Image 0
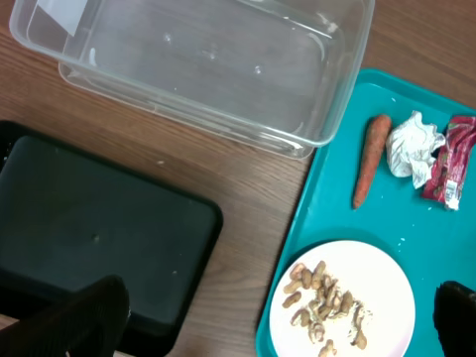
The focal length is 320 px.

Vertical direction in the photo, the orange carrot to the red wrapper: down.
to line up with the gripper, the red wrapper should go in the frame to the left.
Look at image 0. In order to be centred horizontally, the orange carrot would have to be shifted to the left.
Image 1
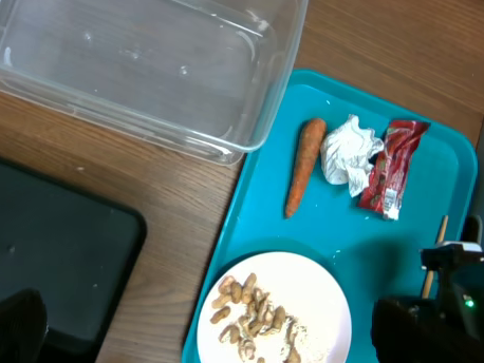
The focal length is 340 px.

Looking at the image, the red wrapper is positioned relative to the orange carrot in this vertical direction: down.
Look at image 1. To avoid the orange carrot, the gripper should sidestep left.
